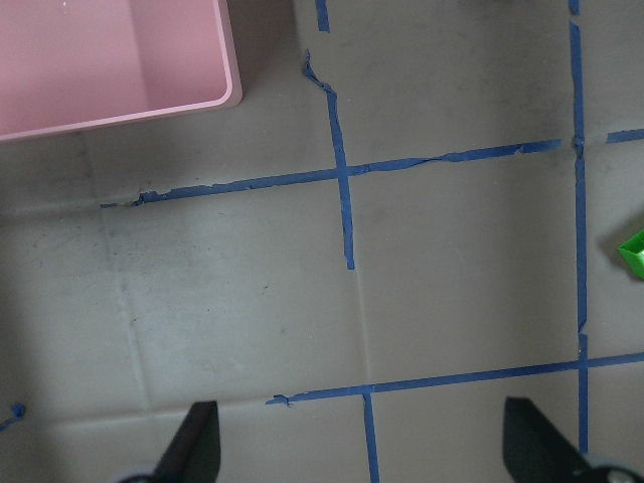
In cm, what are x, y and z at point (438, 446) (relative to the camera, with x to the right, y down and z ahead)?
(13.0, 23.3, 53.1)

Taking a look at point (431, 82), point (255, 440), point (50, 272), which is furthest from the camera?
point (255, 440)

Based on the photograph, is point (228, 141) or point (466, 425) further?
point (466, 425)

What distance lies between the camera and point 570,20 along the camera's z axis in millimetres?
444

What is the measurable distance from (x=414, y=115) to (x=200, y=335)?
0.321 metres

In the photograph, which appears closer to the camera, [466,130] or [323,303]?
[466,130]

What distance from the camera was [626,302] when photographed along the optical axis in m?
0.498

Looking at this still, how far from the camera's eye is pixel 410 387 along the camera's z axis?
0.518 metres

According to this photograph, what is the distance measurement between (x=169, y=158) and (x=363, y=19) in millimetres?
233

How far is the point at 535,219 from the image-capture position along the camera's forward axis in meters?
0.481

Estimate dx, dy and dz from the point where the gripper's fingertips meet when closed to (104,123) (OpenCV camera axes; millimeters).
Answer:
(-183, -150, 203)

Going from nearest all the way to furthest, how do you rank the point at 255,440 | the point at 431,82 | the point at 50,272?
the point at 431,82 → the point at 50,272 → the point at 255,440

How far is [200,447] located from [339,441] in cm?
44.3

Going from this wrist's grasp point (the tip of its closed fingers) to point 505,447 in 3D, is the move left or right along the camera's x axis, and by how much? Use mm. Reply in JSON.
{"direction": "right", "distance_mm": 44}

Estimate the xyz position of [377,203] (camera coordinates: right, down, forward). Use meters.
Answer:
(0.055, -0.039, 0.479)

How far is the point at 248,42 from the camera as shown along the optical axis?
0.449 m

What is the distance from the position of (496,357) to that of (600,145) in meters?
0.244

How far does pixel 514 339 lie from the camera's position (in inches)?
19.93

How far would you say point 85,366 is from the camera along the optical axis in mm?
515

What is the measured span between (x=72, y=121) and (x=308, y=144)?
0.769 ft

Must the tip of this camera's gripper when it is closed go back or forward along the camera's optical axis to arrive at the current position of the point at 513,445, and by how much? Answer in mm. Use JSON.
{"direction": "back", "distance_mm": 22}

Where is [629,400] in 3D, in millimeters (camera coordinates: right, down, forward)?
(341, 178, 519)

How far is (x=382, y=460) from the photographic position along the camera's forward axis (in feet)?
1.754

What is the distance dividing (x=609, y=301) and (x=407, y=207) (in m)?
0.241

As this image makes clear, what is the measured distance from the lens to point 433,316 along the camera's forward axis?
50.2cm

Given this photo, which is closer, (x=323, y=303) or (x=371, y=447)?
(x=323, y=303)

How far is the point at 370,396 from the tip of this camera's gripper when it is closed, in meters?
0.379
